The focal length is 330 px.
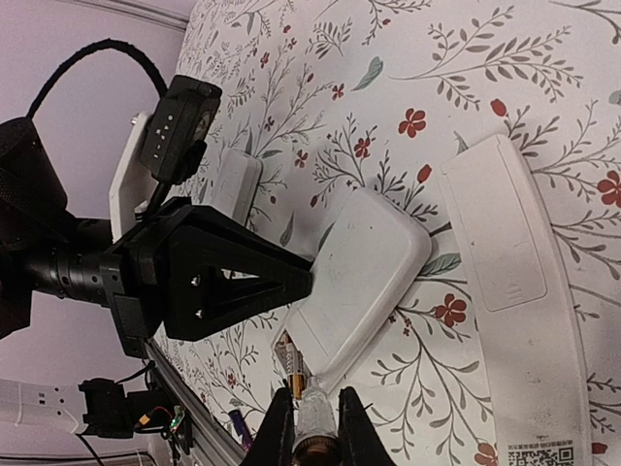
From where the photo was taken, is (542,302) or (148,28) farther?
(148,28)

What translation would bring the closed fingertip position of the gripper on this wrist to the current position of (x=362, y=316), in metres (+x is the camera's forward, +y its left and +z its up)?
(0.062, -0.023, 0.011)

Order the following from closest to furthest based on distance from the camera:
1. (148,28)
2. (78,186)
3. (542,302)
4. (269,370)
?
(542,302)
(269,370)
(78,186)
(148,28)

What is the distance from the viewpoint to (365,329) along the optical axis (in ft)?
0.511

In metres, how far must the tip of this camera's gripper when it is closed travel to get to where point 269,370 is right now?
0.164

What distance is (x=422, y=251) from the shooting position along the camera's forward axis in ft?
0.457

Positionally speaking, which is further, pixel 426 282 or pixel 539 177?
pixel 426 282

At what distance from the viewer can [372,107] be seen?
0.183 metres

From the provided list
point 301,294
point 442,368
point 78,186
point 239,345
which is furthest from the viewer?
point 78,186

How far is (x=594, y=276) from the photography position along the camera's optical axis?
0.091m

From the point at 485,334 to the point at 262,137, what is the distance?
0.235m

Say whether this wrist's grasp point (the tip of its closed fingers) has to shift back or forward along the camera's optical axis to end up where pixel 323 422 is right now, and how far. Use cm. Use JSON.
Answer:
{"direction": "back", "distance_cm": 2.2}

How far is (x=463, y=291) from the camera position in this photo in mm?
134

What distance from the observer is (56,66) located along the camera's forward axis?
1.573 feet

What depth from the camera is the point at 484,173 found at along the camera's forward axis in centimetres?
11.0

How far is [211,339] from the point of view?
33.0 centimetres

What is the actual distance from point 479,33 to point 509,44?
1.9 cm

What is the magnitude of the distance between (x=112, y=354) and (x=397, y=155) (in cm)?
69.4

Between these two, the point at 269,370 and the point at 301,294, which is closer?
the point at 301,294

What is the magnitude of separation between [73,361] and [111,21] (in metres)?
0.738

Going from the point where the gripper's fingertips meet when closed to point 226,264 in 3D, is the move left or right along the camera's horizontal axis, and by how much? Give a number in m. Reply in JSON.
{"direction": "left", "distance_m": 0.045}

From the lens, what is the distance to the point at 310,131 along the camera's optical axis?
8.89 inches

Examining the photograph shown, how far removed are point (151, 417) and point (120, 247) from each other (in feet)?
1.299

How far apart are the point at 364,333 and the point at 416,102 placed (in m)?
0.122

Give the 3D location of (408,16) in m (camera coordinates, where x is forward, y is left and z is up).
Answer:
(0.163, -0.058, 0.128)

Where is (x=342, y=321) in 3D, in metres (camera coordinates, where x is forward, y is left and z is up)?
(0.165, -0.015, -0.046)

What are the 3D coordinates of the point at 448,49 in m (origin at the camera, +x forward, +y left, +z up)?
(0.144, -0.071, 0.094)
